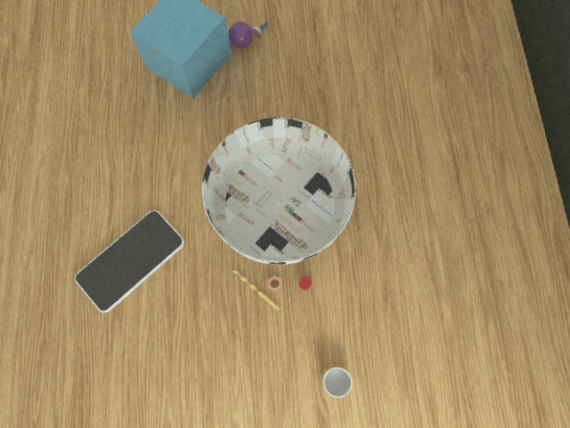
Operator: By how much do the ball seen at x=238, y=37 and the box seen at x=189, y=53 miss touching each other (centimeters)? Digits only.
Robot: 0.6
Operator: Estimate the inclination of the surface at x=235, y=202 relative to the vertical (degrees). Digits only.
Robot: 90
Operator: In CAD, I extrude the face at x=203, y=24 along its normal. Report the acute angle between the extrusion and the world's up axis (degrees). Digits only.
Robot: 0
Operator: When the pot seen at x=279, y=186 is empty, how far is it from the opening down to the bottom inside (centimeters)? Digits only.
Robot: 7.3
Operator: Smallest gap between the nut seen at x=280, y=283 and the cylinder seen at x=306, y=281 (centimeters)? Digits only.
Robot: 2.4
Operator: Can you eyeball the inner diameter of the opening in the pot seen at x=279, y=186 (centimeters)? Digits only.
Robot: 19.5
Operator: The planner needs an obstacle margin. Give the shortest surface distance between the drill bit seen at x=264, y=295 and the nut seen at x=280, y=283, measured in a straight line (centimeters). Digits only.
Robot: 0.8
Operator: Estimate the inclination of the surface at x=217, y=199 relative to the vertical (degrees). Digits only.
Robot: 21
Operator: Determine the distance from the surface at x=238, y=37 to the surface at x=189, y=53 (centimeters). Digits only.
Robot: 10.5
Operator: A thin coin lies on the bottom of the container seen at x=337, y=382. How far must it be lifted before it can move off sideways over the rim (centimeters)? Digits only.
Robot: 2.1
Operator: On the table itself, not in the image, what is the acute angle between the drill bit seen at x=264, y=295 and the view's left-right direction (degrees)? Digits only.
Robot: 41
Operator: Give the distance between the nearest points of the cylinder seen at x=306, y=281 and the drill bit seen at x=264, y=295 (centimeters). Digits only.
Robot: 3.8
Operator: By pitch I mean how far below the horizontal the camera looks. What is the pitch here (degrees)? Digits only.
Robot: 73
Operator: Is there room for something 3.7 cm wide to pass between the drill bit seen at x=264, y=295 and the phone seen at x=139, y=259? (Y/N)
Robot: Y
